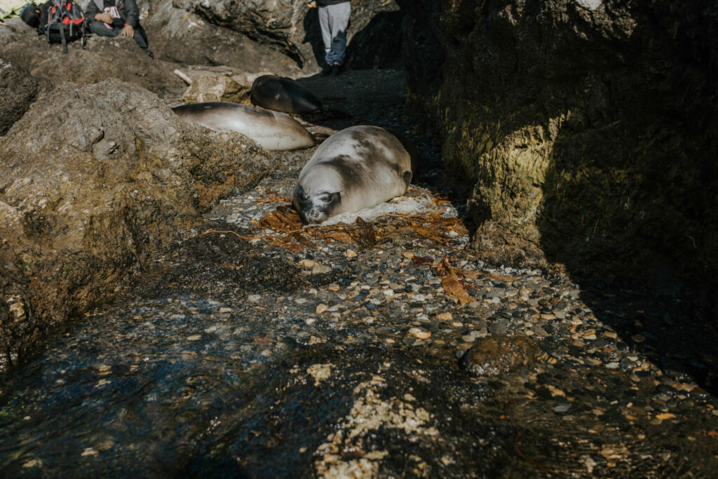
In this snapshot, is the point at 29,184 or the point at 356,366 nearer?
the point at 356,366

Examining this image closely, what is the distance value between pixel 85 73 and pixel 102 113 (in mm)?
5392

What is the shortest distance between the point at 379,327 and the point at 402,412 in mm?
863

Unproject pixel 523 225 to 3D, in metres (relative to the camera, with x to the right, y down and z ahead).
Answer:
(1.15, -0.10, 3.62)

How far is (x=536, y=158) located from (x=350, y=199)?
1718 millimetres

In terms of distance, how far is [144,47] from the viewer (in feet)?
38.0

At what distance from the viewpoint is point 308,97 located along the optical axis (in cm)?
833

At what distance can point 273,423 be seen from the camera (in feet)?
6.82

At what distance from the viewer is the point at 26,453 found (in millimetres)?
1983

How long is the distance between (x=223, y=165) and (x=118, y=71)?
215 inches

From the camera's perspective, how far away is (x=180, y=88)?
9.71 metres

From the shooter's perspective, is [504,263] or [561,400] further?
[504,263]

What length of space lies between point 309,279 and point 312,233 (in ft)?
2.58

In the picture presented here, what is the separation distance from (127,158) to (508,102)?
311cm

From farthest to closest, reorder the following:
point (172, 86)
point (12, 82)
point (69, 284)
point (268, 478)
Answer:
point (172, 86), point (12, 82), point (69, 284), point (268, 478)

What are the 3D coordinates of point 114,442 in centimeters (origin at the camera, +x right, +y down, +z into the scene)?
(-96, 79, 202)

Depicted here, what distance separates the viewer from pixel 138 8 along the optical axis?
12500mm

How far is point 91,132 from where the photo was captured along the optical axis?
4207mm

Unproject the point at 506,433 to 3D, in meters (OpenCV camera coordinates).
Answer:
(0.59, 0.78, 2.07)

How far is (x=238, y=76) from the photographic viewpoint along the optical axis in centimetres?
882

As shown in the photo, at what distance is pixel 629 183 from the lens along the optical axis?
3.18m

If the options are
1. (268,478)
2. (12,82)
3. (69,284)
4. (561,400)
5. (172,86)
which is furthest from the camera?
(172,86)

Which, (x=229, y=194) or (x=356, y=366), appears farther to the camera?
(x=229, y=194)
